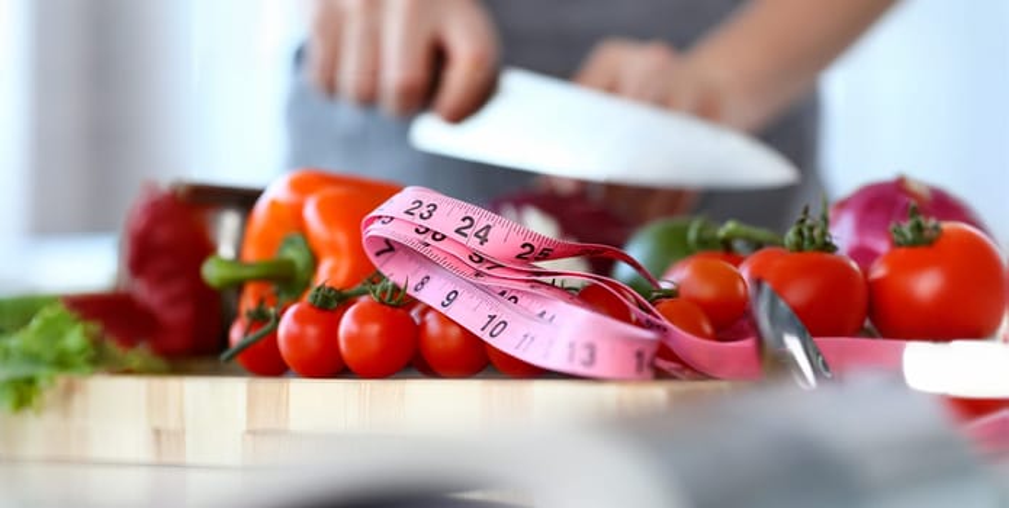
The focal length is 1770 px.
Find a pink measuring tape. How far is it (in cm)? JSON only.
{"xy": [549, 314], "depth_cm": 68.9}
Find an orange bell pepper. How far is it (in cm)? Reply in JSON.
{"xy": [302, 237], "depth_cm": 89.8}
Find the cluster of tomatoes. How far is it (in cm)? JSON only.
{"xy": [366, 338], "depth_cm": 73.4}
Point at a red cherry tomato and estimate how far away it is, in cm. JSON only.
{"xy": [815, 288], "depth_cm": 74.7}
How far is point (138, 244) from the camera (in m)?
1.058
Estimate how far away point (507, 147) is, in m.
1.052
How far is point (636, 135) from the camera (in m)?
1.062
